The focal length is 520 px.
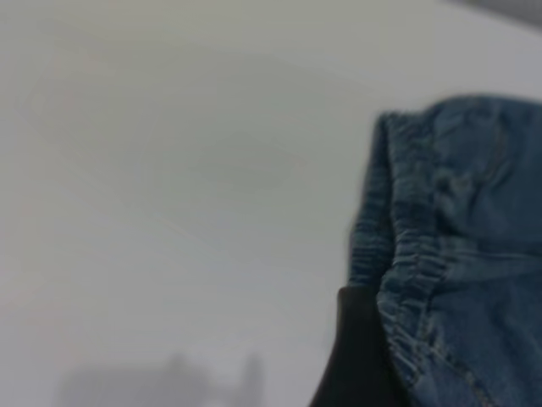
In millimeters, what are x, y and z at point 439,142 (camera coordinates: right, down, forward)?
(152, -63, 487)

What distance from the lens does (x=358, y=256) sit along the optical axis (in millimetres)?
426

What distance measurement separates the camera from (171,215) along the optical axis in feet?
1.34

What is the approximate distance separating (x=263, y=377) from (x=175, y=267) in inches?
4.10

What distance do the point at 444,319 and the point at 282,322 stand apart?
0.433ft

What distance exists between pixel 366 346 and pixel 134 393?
0.30 meters

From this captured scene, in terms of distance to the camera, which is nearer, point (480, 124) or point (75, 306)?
point (75, 306)

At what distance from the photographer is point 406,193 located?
44.8 cm

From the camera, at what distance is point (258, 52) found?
1.601ft

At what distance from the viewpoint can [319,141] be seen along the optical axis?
466mm

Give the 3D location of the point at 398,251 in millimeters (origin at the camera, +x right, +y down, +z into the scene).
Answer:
(98, 33, 419)

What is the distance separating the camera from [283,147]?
45.5 cm

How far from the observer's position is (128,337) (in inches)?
14.46

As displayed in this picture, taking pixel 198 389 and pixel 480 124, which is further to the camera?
pixel 480 124

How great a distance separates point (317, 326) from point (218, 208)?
12.2 centimetres

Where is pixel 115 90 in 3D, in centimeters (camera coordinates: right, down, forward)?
(-13.5, -10.1, 43.9)

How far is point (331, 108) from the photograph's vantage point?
483mm

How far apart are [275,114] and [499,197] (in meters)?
0.22

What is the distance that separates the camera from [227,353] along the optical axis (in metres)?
0.38

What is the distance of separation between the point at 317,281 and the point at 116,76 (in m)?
0.24
